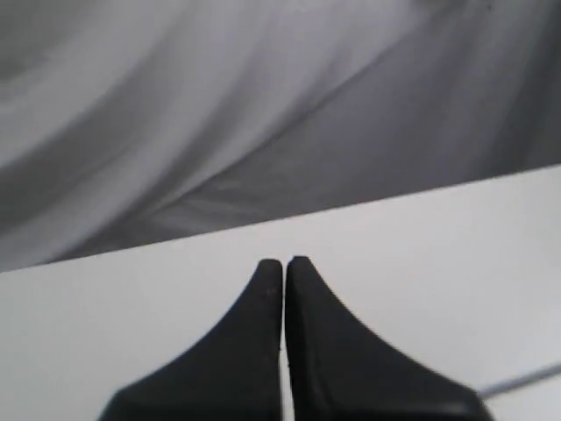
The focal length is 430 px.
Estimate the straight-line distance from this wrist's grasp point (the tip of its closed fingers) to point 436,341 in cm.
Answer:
39.7

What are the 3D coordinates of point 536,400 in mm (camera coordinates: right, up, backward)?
(230, -186, -387)

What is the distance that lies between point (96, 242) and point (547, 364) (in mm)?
1052

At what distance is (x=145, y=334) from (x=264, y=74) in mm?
689

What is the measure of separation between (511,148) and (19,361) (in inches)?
50.80

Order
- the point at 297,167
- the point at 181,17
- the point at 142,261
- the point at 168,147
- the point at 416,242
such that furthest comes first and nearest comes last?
1. the point at 297,167
2. the point at 168,147
3. the point at 181,17
4. the point at 142,261
5. the point at 416,242

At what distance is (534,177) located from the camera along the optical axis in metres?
0.68

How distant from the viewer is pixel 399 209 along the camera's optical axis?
2.191 ft

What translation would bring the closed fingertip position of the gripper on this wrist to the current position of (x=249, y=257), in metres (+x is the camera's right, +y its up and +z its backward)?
(-0.045, -0.065, -0.508)

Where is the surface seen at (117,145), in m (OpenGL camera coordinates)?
(-0.390, 0.111, -1.045)

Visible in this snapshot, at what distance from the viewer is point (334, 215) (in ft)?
2.24

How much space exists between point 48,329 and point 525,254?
0.62 meters

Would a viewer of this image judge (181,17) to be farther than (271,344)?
Yes

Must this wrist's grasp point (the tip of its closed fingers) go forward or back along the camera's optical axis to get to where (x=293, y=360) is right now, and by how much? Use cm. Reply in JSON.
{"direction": "back", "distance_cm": 2.1}

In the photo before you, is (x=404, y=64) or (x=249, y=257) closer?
(x=249, y=257)

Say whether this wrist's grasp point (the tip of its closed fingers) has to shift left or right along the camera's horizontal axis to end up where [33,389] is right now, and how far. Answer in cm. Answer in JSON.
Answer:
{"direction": "left", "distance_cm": 27.7}

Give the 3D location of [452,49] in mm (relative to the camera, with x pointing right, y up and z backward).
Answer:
(440, 359, -1104)

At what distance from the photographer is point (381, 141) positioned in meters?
1.19

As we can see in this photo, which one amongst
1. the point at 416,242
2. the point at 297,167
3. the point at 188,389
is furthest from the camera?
the point at 297,167

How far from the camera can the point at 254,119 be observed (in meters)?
1.09

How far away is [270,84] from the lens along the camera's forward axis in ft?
3.44

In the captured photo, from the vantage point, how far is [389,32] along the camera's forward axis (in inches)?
41.34

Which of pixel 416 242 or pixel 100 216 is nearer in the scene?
pixel 416 242

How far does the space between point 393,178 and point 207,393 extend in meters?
1.24

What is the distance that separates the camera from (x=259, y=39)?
994 mm

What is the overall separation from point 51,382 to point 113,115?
0.66 m

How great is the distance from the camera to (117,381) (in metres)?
0.48
